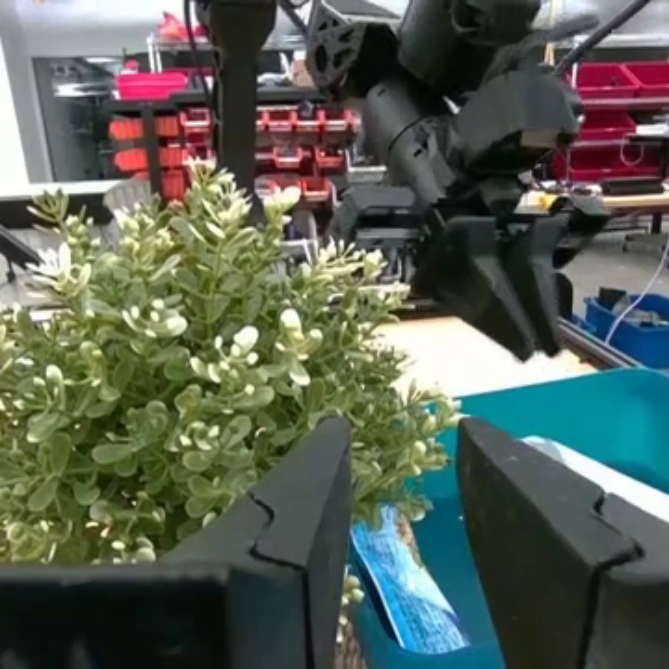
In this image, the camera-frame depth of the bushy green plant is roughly 7 inches.
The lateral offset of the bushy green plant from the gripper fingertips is 3 inches left.
